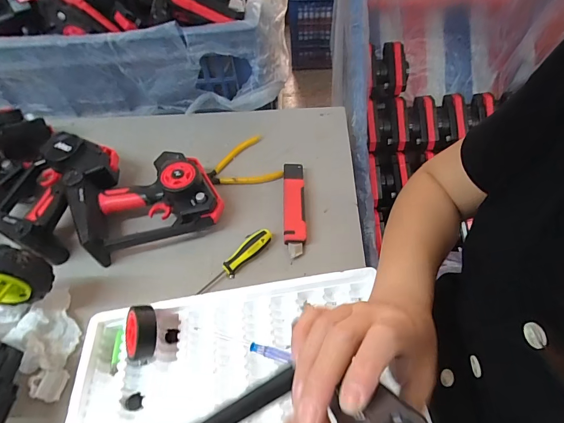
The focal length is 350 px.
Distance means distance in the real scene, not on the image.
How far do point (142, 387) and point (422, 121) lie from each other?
2.873 ft

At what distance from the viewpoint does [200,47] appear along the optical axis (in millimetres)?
638

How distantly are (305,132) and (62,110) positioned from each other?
53.0 cm

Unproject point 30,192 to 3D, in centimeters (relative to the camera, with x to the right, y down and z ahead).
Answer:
(-41.8, -3.2, 60.6)

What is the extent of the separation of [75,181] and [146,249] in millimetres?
140

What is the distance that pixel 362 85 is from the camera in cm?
69.4

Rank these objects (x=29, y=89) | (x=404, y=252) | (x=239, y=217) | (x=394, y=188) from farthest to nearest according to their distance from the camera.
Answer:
(x=394, y=188)
(x=29, y=89)
(x=239, y=217)
(x=404, y=252)

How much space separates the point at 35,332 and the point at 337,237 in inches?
16.04

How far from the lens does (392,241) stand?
1.221 feet

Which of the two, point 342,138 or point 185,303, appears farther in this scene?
point 342,138

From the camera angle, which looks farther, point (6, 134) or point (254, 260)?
point (6, 134)

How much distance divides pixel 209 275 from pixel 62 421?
223mm

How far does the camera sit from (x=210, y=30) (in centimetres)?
62.9

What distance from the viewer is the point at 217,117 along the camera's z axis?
0.710 metres

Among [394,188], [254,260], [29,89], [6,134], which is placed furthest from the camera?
[394,188]

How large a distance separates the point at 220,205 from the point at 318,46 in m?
1.781

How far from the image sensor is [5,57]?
67.0cm

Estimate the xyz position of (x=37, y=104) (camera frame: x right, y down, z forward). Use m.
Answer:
(-0.512, -0.225, 0.761)

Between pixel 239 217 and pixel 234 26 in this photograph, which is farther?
pixel 234 26

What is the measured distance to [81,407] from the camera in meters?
0.376

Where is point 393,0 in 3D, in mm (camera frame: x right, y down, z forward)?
(333, -625, 1038)

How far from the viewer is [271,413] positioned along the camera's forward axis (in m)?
0.257

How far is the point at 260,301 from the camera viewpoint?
0.430 m
